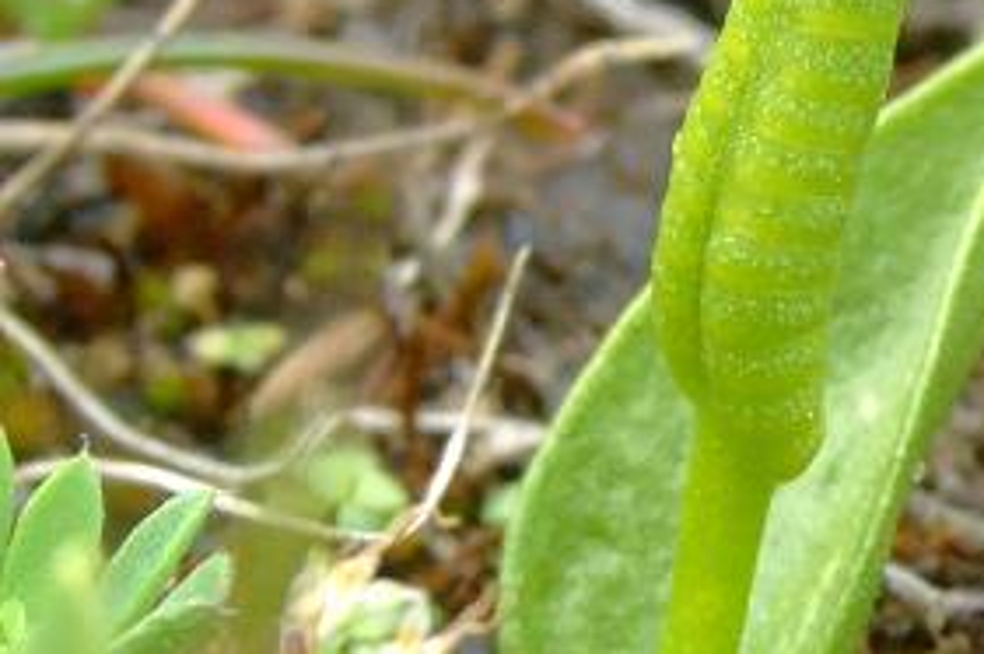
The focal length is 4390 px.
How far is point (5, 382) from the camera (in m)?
0.19
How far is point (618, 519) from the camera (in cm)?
16.5
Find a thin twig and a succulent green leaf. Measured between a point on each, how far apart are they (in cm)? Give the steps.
Thin twig: at (463, 421), depth ≈ 16.4 cm
Succulent green leaf: at (880, 396), depth ≈ 16.4 cm
Gap across the image ≈ 1.6 cm
Depth gap = 16.4 − 16.4 = 0.0 cm
Straight-line distance = √(gap across the image² + depth gap²) = √(1.6² + 0.0²) = 1.6 cm
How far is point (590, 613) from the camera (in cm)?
16.5
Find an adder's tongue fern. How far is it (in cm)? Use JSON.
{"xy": [768, 246], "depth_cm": 14.0}
